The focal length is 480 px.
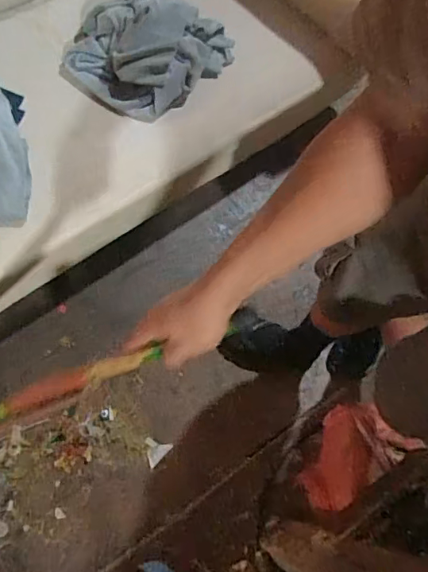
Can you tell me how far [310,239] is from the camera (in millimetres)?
448

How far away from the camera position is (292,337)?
1.232 meters

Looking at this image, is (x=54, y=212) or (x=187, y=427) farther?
(x=187, y=427)

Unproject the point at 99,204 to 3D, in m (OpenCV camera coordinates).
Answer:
(-0.245, -0.176, 0.975)

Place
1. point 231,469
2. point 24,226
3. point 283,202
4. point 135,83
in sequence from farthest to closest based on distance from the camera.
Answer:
point 231,469, point 135,83, point 24,226, point 283,202

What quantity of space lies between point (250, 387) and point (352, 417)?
0.226 m

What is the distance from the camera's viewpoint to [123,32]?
3.229 ft

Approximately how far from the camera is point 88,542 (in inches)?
40.88

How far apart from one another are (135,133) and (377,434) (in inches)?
32.34

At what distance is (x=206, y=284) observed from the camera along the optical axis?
18.07 inches

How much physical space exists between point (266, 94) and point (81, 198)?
52.6 centimetres

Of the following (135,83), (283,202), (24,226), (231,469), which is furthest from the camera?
(231,469)

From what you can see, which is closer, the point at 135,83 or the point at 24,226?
the point at 24,226

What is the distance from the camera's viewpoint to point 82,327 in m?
1.132

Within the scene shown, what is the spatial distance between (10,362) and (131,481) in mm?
374

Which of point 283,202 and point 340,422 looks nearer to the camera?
point 283,202

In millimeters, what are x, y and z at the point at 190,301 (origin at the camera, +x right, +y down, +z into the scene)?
(-26, 11, 460)

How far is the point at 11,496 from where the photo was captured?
1.017 m

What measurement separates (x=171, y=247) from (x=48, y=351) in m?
0.405

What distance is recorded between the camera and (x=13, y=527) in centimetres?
100.5

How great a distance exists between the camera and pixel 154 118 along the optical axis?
105.0 cm

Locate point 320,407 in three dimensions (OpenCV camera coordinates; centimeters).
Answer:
(23.0, 26.6, 120.6)

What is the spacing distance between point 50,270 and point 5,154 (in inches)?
10.19
